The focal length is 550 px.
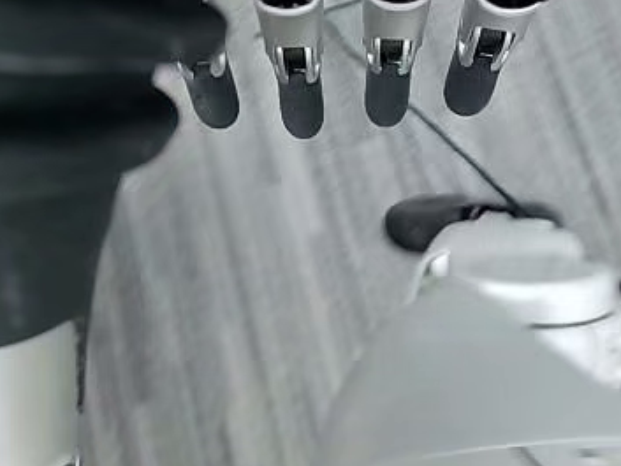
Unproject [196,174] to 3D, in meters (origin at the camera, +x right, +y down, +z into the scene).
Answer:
(-0.147, -0.075, 0.703)

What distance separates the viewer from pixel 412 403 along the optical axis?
0.178 metres

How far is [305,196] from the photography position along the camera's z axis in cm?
67.6

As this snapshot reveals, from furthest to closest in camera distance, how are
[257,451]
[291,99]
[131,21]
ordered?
[257,451]
[291,99]
[131,21]

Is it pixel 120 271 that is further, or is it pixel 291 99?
pixel 120 271

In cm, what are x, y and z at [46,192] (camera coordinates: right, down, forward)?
(-2.6, -0.4, 5.4)

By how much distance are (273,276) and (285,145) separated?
6.55 inches

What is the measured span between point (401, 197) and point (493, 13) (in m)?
0.522

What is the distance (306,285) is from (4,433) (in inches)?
23.08

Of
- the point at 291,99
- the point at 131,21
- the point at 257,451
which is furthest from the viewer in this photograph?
the point at 257,451

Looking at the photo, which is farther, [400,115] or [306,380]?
[306,380]

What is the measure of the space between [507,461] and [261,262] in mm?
534

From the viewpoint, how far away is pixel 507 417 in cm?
16.3

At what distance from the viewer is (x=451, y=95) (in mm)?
177

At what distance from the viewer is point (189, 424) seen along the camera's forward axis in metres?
0.637

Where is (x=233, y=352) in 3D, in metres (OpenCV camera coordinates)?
(-0.092, 0.141, 0.648)

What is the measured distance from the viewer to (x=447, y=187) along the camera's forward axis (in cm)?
65.1

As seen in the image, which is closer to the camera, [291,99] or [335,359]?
[291,99]

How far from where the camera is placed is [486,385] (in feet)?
0.601

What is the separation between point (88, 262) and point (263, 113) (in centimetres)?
66.0

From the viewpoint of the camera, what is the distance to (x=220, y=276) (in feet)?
2.197

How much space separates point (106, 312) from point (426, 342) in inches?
21.68

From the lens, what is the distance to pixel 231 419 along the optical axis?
0.631 m
